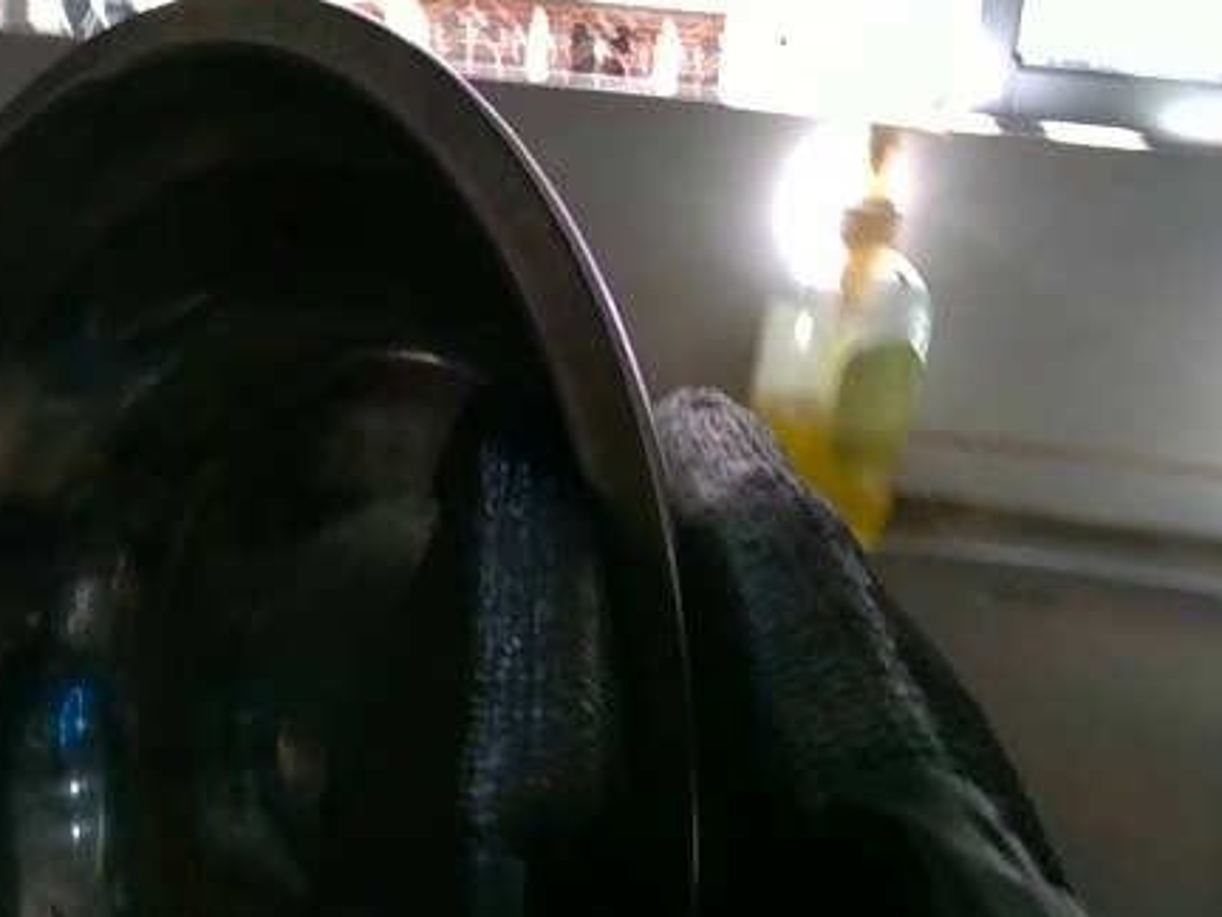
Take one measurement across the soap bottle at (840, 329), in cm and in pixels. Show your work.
Physical size ≈ 6.9 cm
Edges: (768, 314), (926, 348)
Apparent size = √((926 - 768)² + (348 - 314)²) = 162 px
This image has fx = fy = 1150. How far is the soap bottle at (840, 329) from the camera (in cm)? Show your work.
Depth = focal length × physical size / apparent size = 1150 × 6.9 / 162 = 49.0 cm
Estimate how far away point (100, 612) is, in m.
0.169
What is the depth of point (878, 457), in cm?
51.2
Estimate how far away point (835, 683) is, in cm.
6.1
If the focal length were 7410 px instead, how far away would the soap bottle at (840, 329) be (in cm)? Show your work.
Depth = focal length × physical size / apparent size = 7410 × 6.9 / 162 = 315.6 cm
